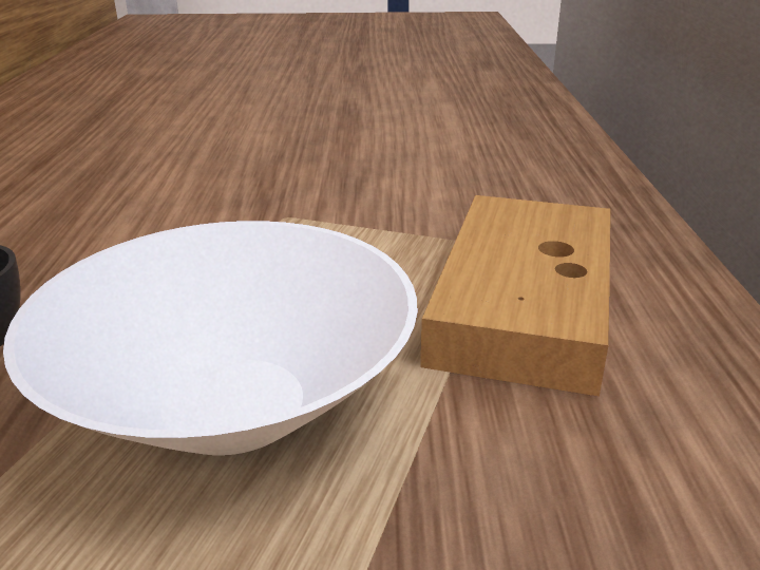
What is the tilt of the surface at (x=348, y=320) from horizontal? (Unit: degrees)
47
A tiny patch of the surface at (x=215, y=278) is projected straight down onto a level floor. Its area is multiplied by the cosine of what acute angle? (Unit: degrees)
47
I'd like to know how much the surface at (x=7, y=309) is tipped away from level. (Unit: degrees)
76
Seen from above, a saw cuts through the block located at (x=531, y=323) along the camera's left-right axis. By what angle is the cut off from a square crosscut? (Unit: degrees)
16
